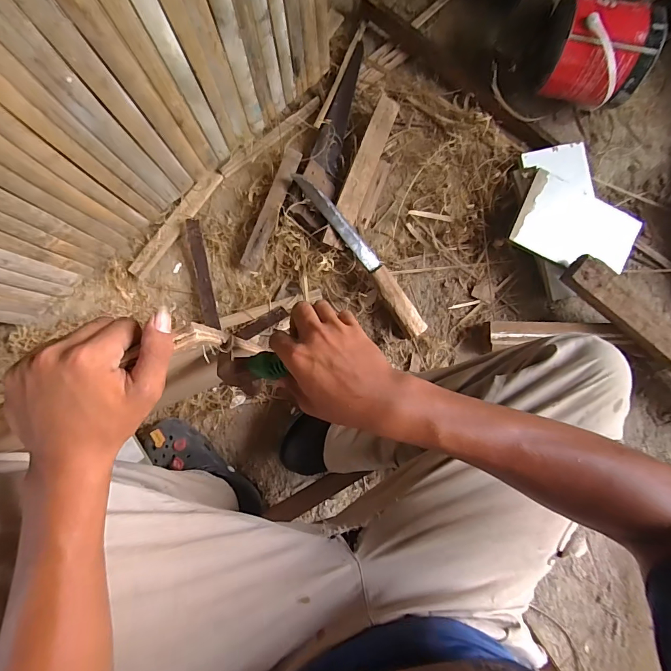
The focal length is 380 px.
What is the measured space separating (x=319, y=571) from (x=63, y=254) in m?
0.64

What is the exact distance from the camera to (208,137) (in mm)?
665

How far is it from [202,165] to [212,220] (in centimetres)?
9.9

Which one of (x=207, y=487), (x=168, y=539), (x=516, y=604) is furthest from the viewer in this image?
(x=207, y=487)

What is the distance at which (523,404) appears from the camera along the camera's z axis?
1.518 ft

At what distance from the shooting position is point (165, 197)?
2.318ft

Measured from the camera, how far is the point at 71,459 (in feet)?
0.84

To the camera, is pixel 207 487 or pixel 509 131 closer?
pixel 207 487

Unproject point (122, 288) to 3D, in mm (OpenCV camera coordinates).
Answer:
(-411, -90, 730)

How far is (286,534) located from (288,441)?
0.26 meters

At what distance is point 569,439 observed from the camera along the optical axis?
0.30 m

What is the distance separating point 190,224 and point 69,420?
53.9 cm

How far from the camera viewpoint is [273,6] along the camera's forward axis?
55.4 cm

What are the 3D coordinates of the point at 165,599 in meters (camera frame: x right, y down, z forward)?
(-0.149, 0.232, 0.332)

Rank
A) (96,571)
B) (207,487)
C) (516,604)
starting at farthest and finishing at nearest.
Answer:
(207,487), (516,604), (96,571)

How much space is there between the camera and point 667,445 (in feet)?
2.45

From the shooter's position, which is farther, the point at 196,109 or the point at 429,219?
the point at 429,219

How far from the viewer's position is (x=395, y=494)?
0.44 metres

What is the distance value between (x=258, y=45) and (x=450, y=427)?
2.078 feet

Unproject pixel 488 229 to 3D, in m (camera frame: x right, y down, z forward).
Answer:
(0.299, -0.207, 0.741)

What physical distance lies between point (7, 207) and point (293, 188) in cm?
43.8

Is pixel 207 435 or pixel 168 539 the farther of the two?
pixel 207 435

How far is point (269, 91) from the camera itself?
0.68 metres
